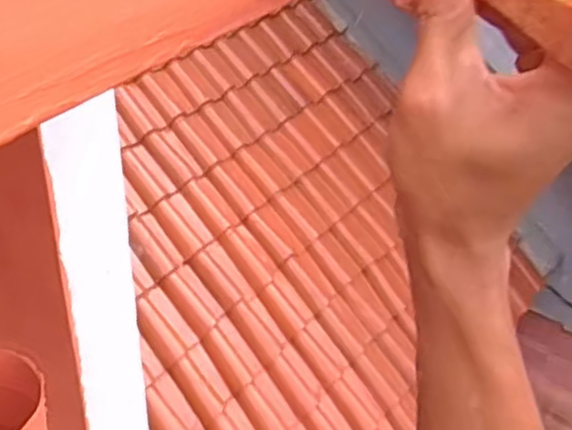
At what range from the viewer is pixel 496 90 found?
263mm

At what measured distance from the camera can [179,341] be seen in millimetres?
2603

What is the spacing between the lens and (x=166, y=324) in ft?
8.586

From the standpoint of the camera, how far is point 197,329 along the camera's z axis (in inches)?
105.78

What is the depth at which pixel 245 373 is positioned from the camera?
276.3 centimetres

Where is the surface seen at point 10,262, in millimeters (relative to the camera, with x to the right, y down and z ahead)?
(-561, 97, 1404)

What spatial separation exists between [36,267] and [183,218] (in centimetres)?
155.0

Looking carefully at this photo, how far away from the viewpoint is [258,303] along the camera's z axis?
292.9 centimetres

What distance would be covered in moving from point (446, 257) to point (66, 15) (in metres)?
0.169

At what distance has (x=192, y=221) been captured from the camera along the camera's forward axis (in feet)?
9.732

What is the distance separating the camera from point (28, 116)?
0.733 feet

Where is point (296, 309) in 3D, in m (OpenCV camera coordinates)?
(0.030, 0.377, 2.952)

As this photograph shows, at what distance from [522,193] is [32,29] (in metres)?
0.178

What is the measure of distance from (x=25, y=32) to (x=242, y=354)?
266.2 cm

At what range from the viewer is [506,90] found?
26.1 cm

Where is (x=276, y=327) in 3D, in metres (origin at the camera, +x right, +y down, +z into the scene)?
(-0.046, 0.447, 2.919)
